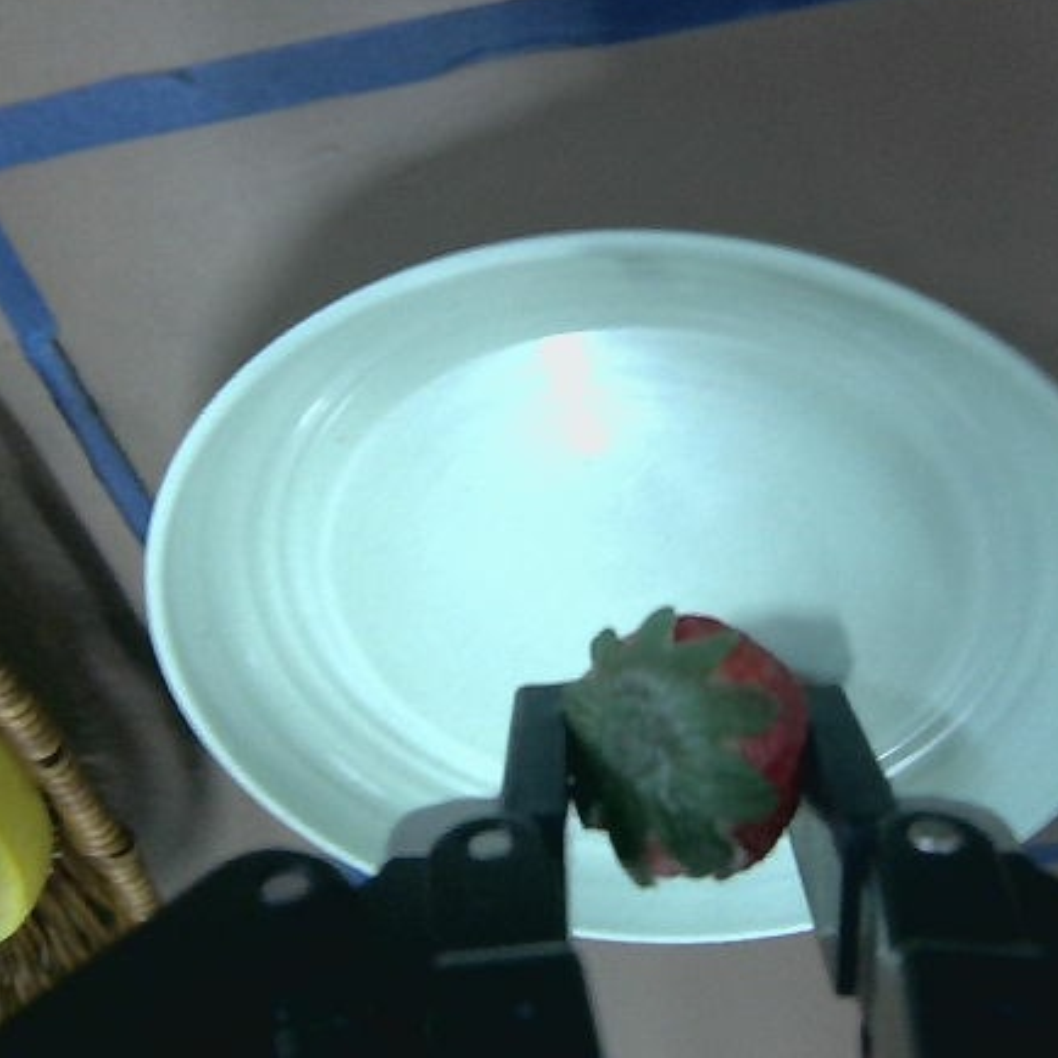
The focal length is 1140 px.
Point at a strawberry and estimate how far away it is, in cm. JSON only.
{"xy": [688, 717], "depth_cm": 14.2}
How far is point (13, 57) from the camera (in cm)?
18.5
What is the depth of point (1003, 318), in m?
0.20
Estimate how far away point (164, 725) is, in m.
0.29
